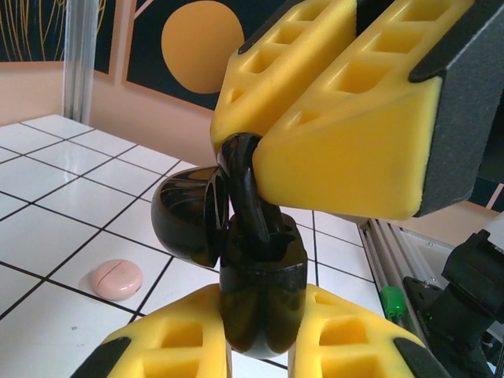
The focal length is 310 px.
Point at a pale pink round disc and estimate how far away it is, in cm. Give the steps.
Location: (116, 279)
Endpoints: (116, 259), (116, 300)
Apparent size = 300 - 259 = 41 px
Real size ≈ 4.4 cm
Depth = focal length × real size / apparent size = 310 × 4.4 / 41 = 33.3 cm
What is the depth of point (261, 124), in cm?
8.4
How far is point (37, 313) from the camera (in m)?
0.281
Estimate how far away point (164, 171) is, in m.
0.604
